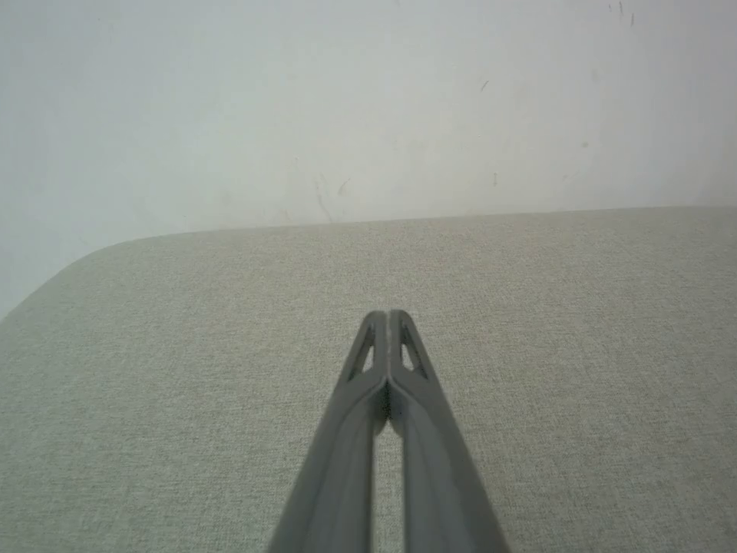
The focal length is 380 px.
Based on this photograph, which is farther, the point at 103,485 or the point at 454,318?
the point at 454,318

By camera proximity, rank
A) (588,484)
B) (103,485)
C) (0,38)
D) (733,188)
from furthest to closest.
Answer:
(733,188)
(0,38)
(103,485)
(588,484)

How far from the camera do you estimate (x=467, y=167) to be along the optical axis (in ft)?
1.808

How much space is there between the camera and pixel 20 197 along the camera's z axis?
605 millimetres

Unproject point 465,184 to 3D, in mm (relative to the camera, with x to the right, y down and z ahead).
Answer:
(148, -140, 568)

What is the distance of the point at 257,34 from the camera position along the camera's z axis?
46.2 cm

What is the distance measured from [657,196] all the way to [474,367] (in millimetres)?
553

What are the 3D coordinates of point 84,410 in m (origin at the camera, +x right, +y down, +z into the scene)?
(-0.170, 0.081, 0.238)

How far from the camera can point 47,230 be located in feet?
2.104

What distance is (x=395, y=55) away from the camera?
46.8cm

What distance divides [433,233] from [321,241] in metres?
0.118

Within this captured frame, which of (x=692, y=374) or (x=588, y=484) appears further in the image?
(x=692, y=374)

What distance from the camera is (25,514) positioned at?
0.188 meters

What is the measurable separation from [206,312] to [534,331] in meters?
0.246

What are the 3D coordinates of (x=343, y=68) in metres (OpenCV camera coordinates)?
(-0.032, -0.266, 0.480)

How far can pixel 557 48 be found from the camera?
0.450 meters

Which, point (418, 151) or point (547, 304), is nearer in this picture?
point (547, 304)

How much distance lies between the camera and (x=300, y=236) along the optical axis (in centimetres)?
42.1

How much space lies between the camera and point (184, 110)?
52.2 centimetres

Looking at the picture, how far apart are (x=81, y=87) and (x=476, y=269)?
561 millimetres

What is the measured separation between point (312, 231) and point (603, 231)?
1.002 feet

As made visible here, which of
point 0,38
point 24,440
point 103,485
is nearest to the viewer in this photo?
point 103,485

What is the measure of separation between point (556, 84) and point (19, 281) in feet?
3.088
